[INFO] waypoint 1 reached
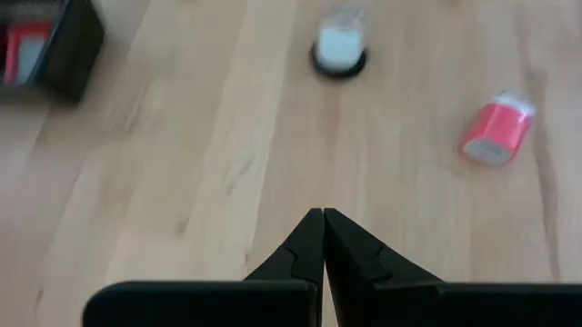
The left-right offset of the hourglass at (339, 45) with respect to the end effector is 23 mm right.
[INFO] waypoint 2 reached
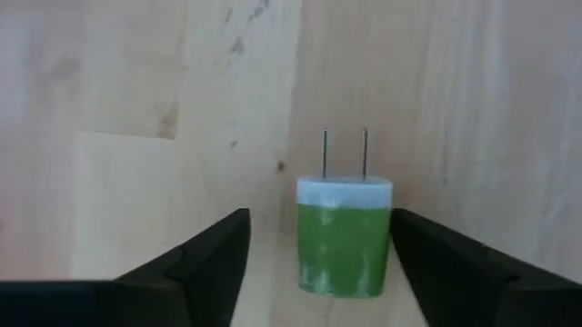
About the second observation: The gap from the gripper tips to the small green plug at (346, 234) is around 26 mm.
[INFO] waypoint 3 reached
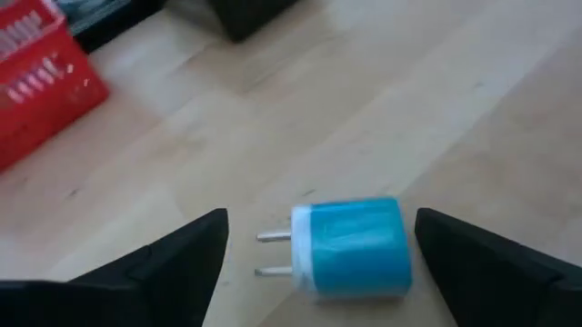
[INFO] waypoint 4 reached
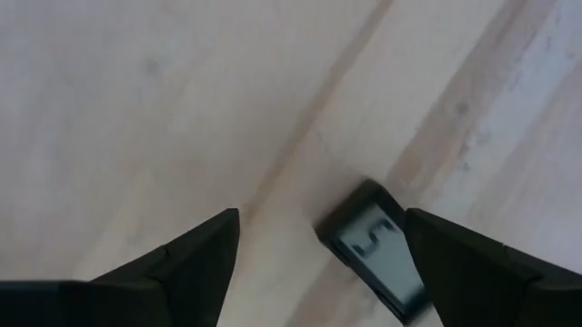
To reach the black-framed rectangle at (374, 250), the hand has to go right.
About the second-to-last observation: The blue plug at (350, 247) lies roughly 24 mm from the fingertips.
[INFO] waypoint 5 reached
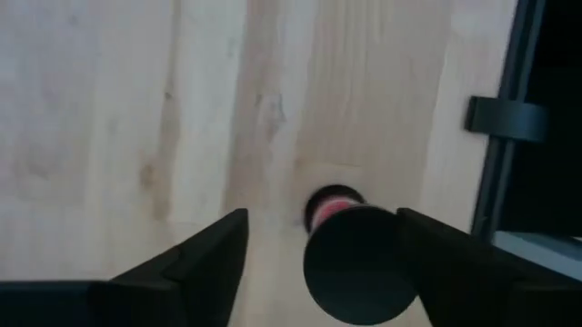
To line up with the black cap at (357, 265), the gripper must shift right.
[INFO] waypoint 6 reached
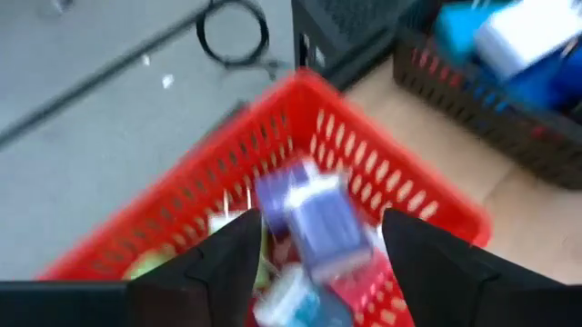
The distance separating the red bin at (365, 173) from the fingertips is 53 mm.
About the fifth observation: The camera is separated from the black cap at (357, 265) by 108 mm.
